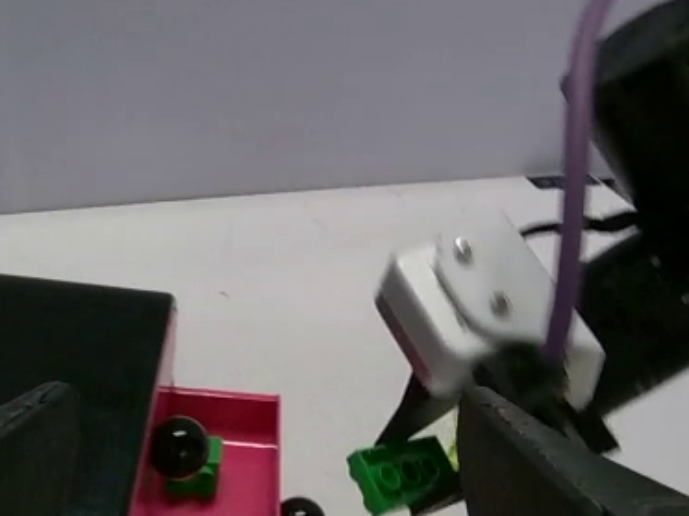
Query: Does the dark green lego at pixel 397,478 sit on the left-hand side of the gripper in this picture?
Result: no
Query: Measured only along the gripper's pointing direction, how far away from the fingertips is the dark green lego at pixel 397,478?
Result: Around 77 mm to go.
